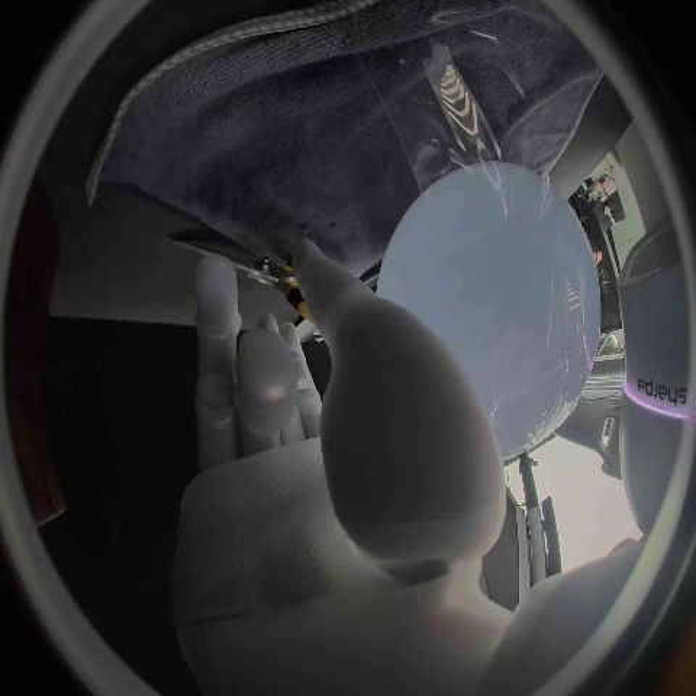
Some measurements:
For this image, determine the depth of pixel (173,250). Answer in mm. 100
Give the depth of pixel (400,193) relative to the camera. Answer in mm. 134
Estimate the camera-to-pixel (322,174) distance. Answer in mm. 102
